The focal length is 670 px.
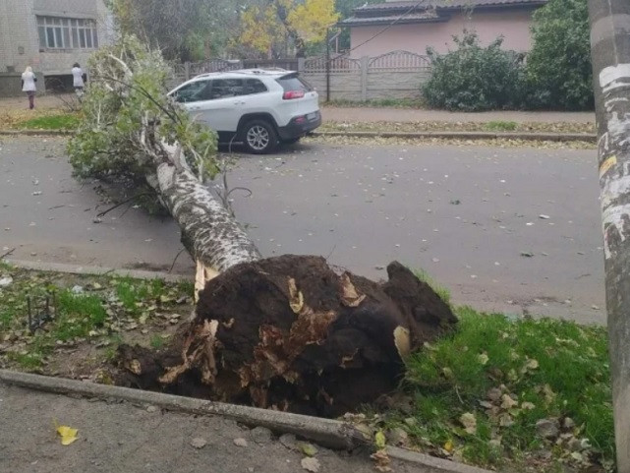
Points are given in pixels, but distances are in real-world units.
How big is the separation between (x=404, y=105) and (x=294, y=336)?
18.9 metres

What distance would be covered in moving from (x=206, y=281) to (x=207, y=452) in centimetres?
158

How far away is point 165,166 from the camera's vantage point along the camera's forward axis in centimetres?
836

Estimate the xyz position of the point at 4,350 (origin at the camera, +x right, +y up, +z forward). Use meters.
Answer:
(-2.24, -0.82, 4.82)

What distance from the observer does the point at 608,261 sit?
126 inches

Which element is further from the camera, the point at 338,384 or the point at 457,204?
the point at 457,204

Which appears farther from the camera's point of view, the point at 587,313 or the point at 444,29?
the point at 444,29

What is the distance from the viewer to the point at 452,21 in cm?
2703

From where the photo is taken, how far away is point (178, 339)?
437 centimetres

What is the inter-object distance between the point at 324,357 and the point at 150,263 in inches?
146

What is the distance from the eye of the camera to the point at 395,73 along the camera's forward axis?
22.7 m

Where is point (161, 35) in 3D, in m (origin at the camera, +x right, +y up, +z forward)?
(-6.52, 8.53, 28.48)

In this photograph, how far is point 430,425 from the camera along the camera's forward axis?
3666 millimetres

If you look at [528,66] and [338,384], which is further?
[528,66]

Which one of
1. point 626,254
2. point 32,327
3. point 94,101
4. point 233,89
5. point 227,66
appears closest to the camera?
point 626,254

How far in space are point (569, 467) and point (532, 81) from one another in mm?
17772

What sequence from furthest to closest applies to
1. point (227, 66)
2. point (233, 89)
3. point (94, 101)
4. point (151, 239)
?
1. point (227, 66)
2. point (233, 89)
3. point (94, 101)
4. point (151, 239)

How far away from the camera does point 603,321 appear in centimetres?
526

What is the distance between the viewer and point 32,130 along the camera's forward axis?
1806cm

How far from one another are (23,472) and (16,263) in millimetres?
3887

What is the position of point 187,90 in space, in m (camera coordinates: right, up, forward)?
(-2.86, 3.26, 15.01)

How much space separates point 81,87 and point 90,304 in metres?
25.8

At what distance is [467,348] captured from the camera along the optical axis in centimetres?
422
